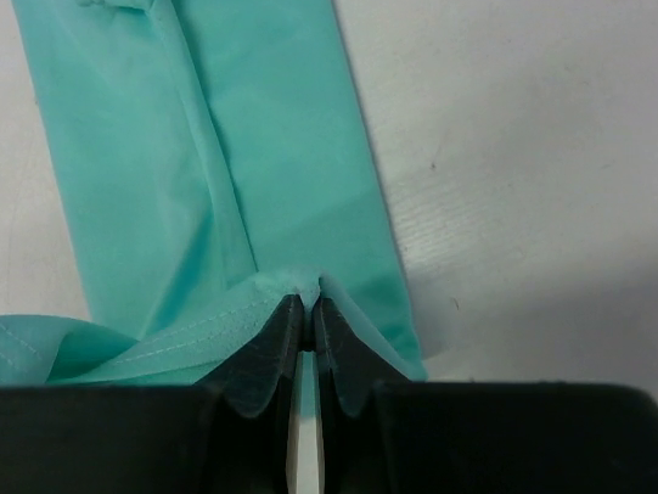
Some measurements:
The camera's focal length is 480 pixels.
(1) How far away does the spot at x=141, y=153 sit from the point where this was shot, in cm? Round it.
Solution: about 29cm
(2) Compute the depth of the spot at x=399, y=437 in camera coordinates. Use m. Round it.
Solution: about 0.03m
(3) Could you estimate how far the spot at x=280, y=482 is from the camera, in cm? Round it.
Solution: about 8cm
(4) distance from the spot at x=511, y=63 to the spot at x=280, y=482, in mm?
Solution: about 215mm
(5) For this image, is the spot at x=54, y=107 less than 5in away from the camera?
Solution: nope
